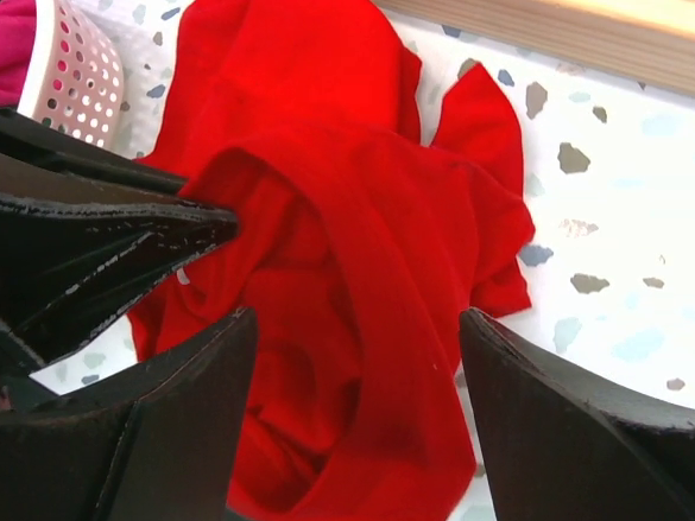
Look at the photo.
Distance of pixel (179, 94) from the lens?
32.2 cm
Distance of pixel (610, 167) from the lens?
24.9 cm
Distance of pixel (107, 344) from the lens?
34.4 cm
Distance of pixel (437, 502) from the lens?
18.6 cm
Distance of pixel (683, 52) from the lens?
20.8 cm
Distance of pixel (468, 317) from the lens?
13.6 cm
